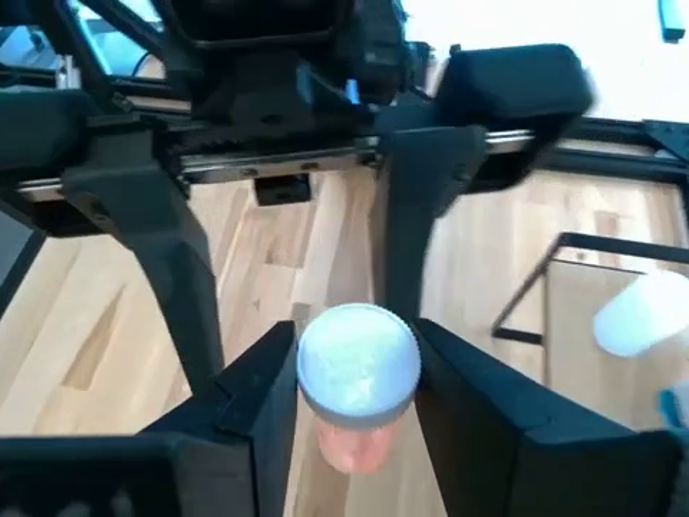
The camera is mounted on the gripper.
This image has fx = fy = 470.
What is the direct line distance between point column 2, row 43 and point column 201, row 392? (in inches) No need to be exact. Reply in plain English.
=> Point column 201, row 392 lies at a distance from point column 2, row 43 of about 102 inches.
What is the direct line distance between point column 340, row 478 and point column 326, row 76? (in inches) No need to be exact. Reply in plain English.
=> Point column 326, row 76 lies at a distance from point column 340, row 478 of about 14 inches.
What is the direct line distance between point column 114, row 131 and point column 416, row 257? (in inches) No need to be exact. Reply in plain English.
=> Point column 416, row 257 lies at a distance from point column 114, row 131 of about 4 inches.
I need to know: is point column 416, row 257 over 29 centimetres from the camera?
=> no
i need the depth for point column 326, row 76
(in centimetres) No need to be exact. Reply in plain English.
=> The depth of point column 326, row 76 is 14 centimetres.
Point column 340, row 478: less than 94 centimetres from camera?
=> yes
